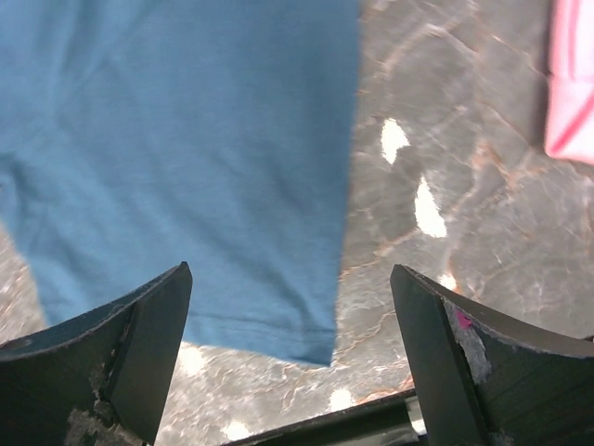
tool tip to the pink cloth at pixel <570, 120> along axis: 48 mm.
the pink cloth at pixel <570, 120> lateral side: Right.
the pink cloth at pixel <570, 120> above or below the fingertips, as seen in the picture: Above.
